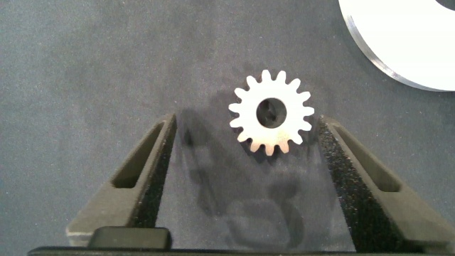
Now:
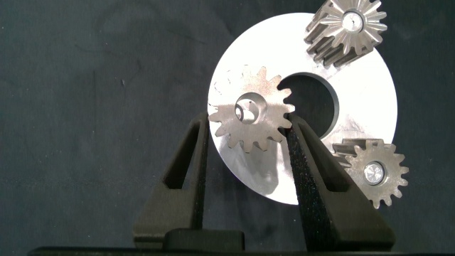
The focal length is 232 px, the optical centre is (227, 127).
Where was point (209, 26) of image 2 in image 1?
out of view
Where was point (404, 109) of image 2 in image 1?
out of view
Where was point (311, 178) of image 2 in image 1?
on the gripper
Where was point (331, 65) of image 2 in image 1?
out of view
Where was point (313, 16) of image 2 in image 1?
out of view
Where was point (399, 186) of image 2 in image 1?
out of view
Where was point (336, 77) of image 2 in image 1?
out of view
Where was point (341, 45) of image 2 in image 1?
out of view
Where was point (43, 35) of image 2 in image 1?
out of view
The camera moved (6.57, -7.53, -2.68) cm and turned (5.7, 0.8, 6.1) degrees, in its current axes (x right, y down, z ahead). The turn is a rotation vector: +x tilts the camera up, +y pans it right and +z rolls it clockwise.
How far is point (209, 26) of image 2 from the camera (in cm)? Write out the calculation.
In image 1: out of view, so can't triangulate
Estimated depth ≈ 17.1 cm
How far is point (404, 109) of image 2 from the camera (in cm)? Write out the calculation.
In image 1: out of view, so can't triangulate
Estimated depth ≈ 17.7 cm
